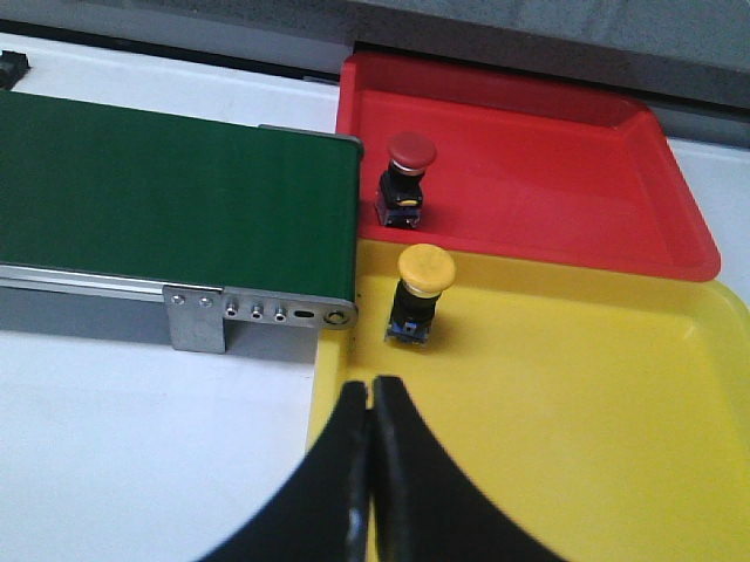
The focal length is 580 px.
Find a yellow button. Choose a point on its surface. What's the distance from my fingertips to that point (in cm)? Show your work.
Where the fingertips would meet: pixel (386, 425), depth ≈ 11.7 cm
Yellow button: pixel (425, 264), depth ≈ 36.4 cm
Forward = object depth − fingertip depth = 36.4 − 11.7 = 24.7 cm
Right of the fingertips ≈ 3.1 cm
Down from the fingertips ≈ -3.4 cm
Distance = √(forward² + right² + down²) = √(24.7² + 3.1² + (-3.4)²) = 25.1 cm
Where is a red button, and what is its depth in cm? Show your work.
Position in the image: (413, 151)
Edge pixels: (388, 144), (434, 156)
Span in the image = √((434 − 388)² + (156 − 144)²) = 48 px
Actual span ≈ 3.6 cm
Distance = focal length × actual span ÷ span in the image = 580 × 3.6 ÷ 48 = 43.5 cm
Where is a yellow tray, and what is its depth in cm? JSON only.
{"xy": [584, 392], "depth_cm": 41.0}
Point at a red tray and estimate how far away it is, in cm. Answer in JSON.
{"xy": [547, 172], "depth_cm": 56.2}
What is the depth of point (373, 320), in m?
0.42
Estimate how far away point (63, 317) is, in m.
0.39
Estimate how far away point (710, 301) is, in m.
0.45
